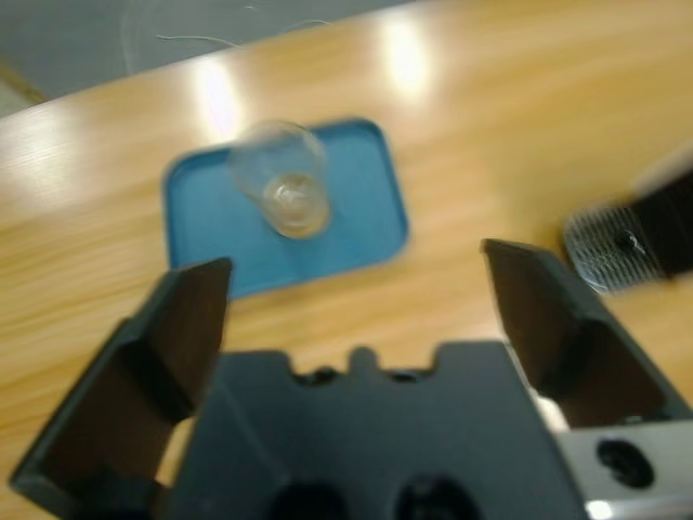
I'm wondering how far the point at (565, 299) is from the point at (179, 224). (in cm) Just the number. Answer: 35.4
I'm wondering how far the point at (339, 24) is from the point at (151, 139). (in cm) Just the number. Answer: 26.1
I'm wondering how far the point at (615, 390) is from the point at (587, 379). (in cm) Just the number. Answer: 0.9
between the point at (587, 379) and the point at (339, 24) which is further from camera Answer: point at (339, 24)
please estimate depth for the point at (151, 139)
(in cm) Just the number. Answer: 36.2
depth check: the point at (39, 243) beyond the point at (565, 299)? Yes or no? Answer: yes
